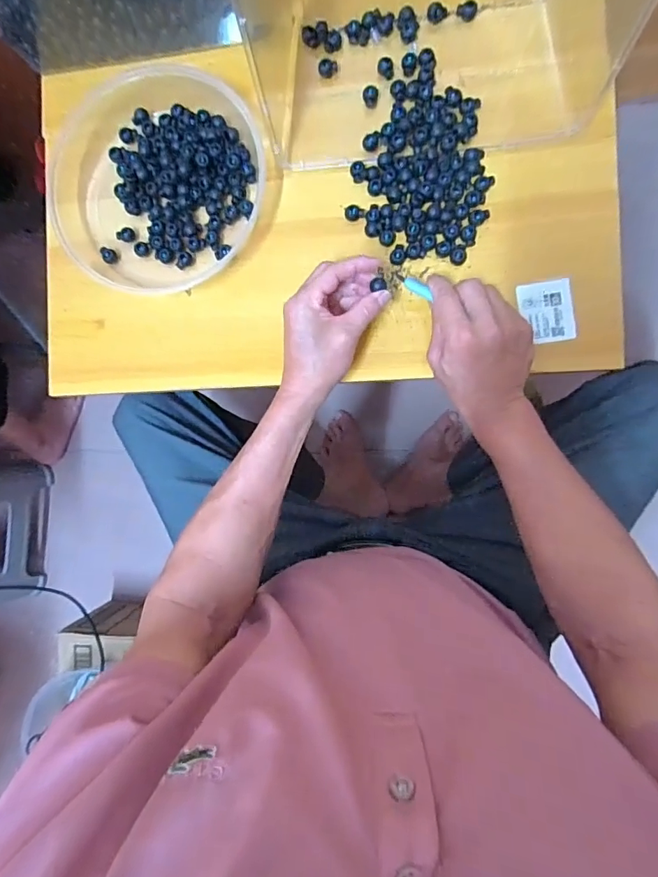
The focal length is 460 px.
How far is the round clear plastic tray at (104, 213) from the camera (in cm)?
49.0
